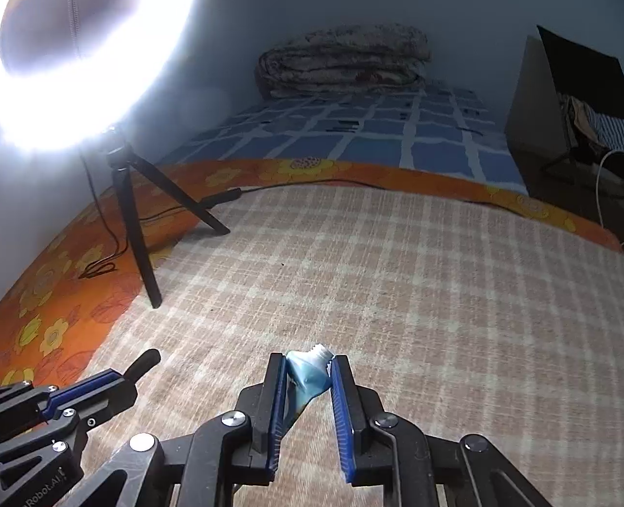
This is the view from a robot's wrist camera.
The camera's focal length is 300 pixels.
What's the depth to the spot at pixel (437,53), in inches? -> 47.8
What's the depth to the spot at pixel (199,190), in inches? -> 20.8
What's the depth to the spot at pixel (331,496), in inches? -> 5.9
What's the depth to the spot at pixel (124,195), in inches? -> 10.7
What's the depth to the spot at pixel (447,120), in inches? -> 30.4
